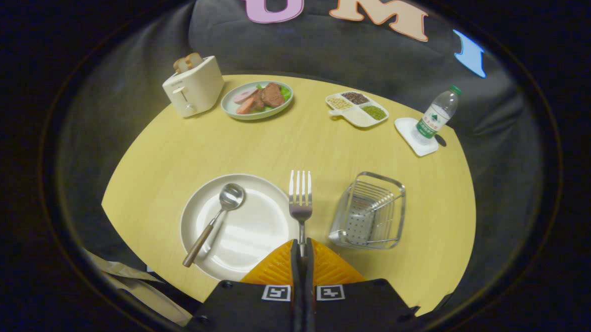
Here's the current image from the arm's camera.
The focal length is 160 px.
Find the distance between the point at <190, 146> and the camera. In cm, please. 35.8 cm
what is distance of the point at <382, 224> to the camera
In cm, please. 23.6 cm
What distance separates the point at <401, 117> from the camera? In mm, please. 415 mm
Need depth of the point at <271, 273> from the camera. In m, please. 0.079 m
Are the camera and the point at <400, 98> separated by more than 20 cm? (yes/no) Yes
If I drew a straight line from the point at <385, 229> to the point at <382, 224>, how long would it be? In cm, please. 1.1 cm
